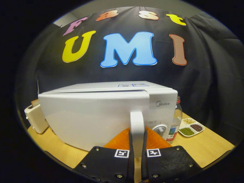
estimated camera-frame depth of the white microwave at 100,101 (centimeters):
14.8
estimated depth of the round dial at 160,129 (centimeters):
15.9
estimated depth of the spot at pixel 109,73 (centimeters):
49.6
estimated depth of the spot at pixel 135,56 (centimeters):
45.2
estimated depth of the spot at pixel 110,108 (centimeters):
14.9
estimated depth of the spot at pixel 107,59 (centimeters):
47.9
